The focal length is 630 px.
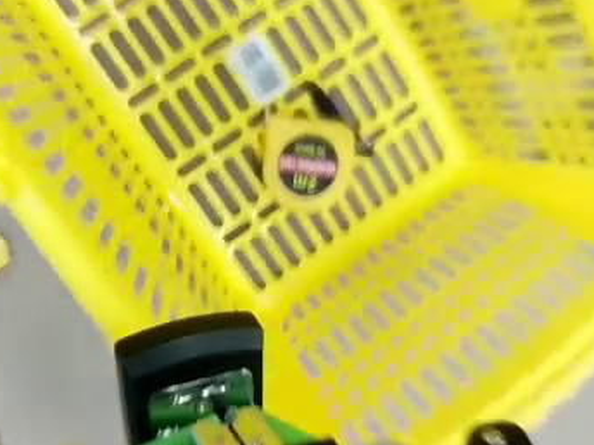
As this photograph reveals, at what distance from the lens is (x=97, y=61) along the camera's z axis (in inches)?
14.30

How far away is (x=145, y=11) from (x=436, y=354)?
26.2 cm

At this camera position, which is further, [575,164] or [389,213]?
[389,213]

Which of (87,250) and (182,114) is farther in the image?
(182,114)

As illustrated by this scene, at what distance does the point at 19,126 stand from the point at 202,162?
182 mm

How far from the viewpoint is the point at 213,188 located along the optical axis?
400 millimetres

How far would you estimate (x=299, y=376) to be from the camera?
354 mm

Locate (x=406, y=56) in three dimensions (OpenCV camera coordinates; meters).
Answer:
(0.076, -0.111, 0.410)

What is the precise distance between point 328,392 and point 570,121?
0.645ft

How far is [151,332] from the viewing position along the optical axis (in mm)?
119

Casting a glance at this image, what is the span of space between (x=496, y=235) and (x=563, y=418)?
27.8cm

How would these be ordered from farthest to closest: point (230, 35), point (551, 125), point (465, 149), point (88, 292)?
point (465, 149) > point (230, 35) > point (551, 125) > point (88, 292)

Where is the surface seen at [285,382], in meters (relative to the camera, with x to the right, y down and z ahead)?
(-0.005, 0.091, 0.349)

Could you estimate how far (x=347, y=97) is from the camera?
408 mm

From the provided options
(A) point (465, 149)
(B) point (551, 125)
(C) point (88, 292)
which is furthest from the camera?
(A) point (465, 149)

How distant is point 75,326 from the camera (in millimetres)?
403

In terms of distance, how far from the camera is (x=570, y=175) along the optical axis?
1.111 ft

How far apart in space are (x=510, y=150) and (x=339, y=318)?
151mm

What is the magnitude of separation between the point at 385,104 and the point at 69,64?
0.681ft

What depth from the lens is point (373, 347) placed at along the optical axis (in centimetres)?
34.6

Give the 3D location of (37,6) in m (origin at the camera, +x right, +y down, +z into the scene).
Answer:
(-0.156, -0.132, 0.343)

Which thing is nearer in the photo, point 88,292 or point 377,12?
point 88,292

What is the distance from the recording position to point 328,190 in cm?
39.5
